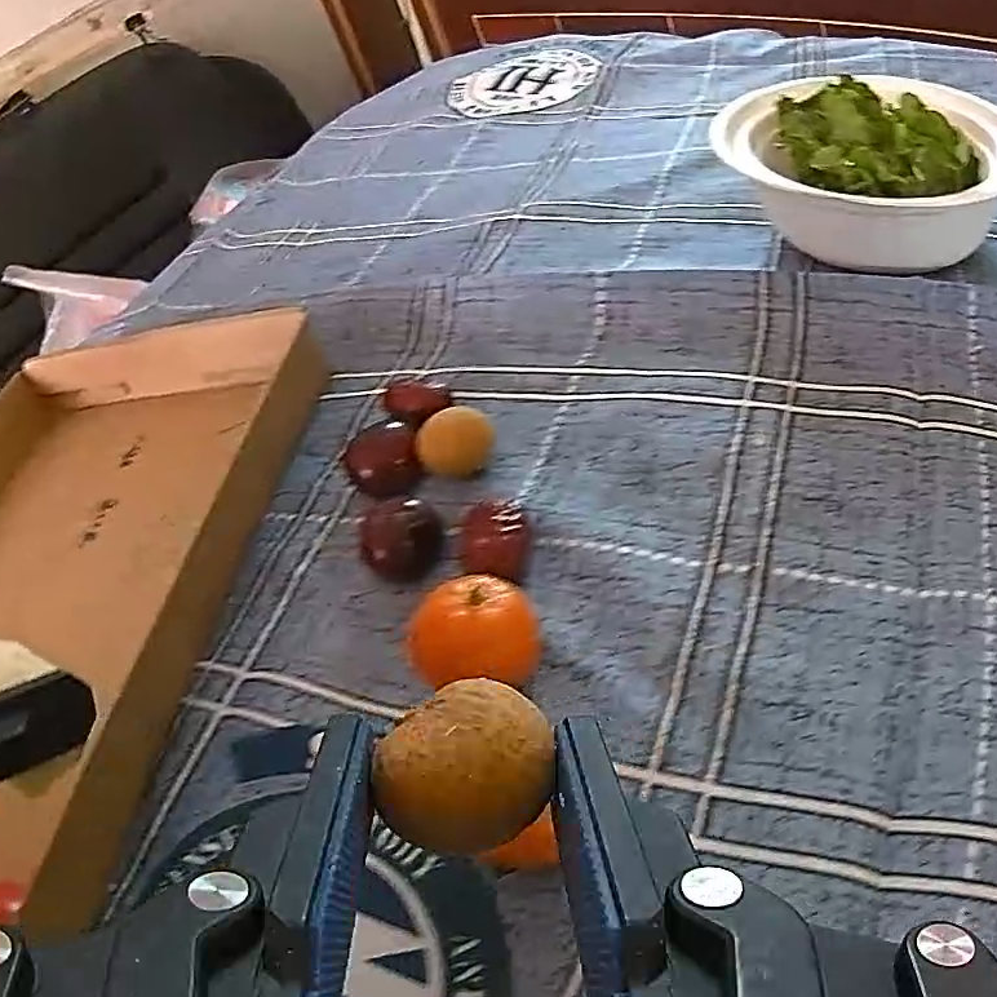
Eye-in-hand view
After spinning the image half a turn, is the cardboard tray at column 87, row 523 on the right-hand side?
yes
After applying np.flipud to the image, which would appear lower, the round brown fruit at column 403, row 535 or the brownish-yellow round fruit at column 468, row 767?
the round brown fruit
